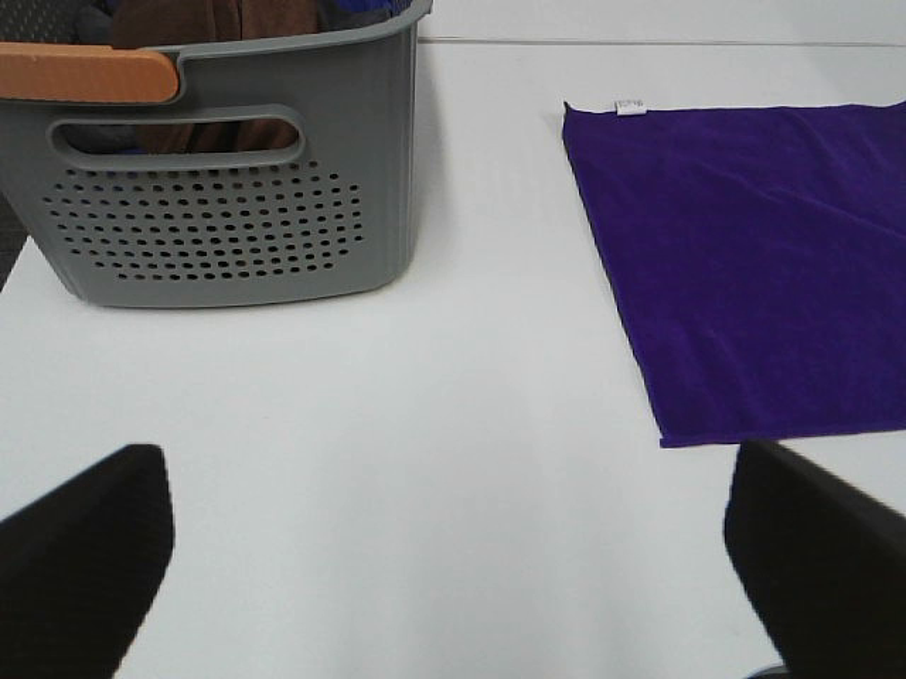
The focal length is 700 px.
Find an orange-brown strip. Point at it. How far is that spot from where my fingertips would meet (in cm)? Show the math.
Where the fingertips would meet: at (450, 491), depth ~ 12.1 cm
Orange-brown strip: at (85, 71), depth ~ 30.6 cm
Forward = object depth - fingertip depth = 30.6 - 12.1 = 18.5 cm
Right of the fingertips ~ -15.8 cm
Down from the fingertips ~ -13.4 cm
Straight-line distance = sqrt(forward**2 + right**2 + down**2) = sqrt(18.5**2 + (-15.8)**2 + (-13.4)**2) = 27.8 cm
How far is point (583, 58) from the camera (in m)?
0.67
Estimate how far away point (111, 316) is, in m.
0.45
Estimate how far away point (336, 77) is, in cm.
33.3
